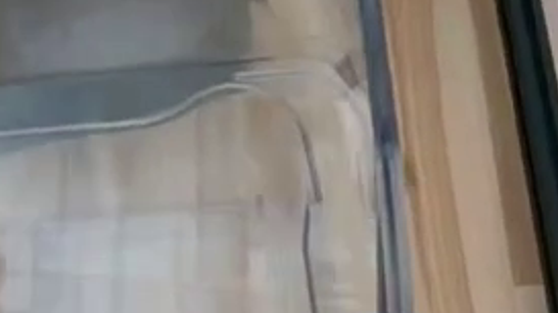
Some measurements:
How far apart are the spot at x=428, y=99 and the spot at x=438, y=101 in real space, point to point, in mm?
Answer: Approximately 6 mm.
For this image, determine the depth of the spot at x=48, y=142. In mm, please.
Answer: Approximately 335 mm.
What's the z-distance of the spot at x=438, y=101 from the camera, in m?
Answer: Approximately 0.384 m.
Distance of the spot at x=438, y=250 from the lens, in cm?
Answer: Approximately 34.8 cm.
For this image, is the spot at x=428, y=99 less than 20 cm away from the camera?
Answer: No.
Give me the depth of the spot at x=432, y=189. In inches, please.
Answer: Approximately 14.3 in.
